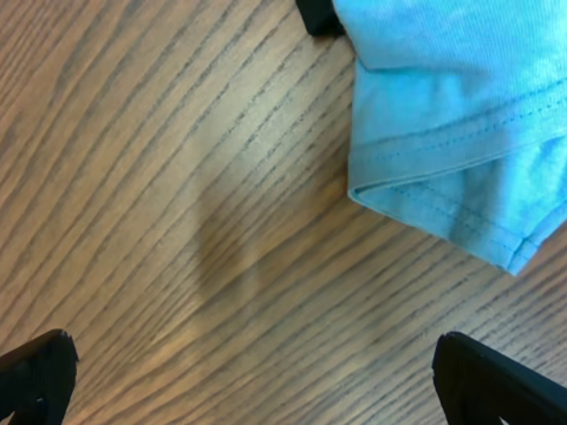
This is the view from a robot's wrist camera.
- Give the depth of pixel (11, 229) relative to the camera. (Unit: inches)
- I'd say 7.0in.
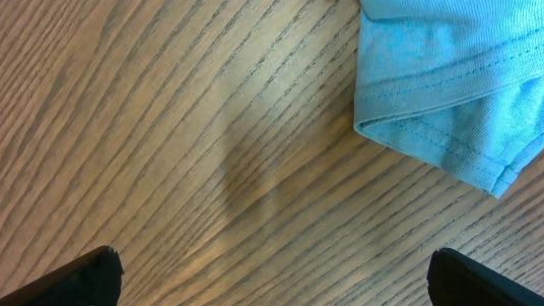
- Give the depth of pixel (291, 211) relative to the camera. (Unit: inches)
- I'd say 6.7in.
